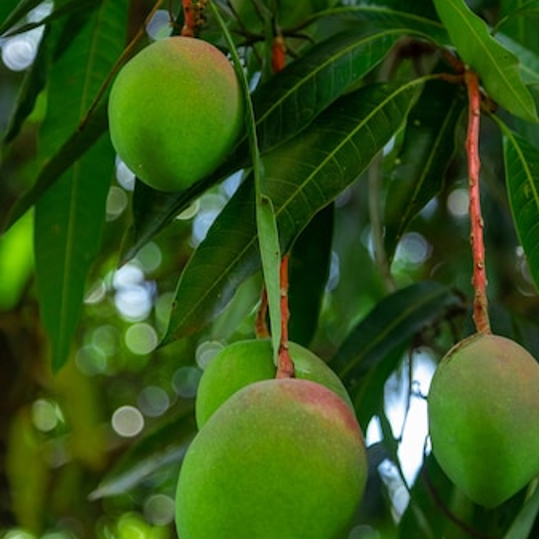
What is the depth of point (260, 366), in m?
0.844
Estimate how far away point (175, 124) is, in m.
0.888
